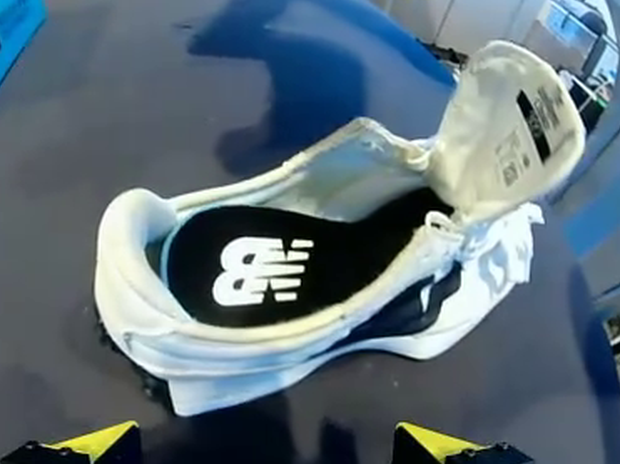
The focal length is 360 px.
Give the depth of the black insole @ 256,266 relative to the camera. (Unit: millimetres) about 153 mm
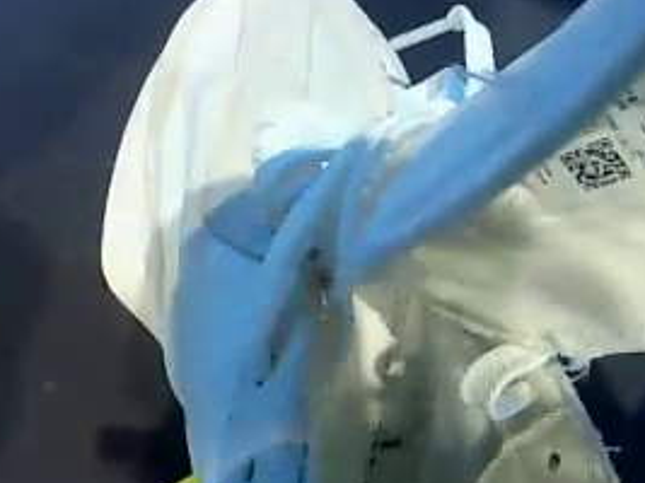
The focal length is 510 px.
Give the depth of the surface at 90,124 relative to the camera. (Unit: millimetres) about 240 mm
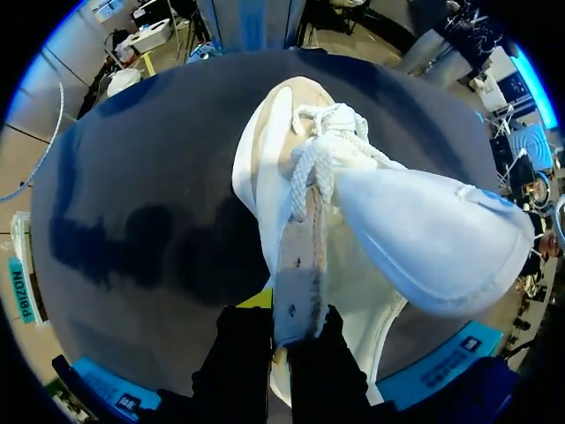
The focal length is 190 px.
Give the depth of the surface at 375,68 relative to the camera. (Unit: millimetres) about 247 mm
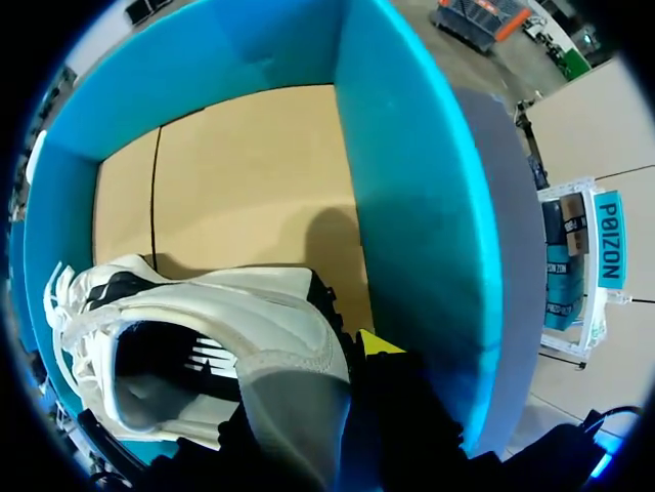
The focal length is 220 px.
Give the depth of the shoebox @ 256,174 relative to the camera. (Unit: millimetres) about 174 mm
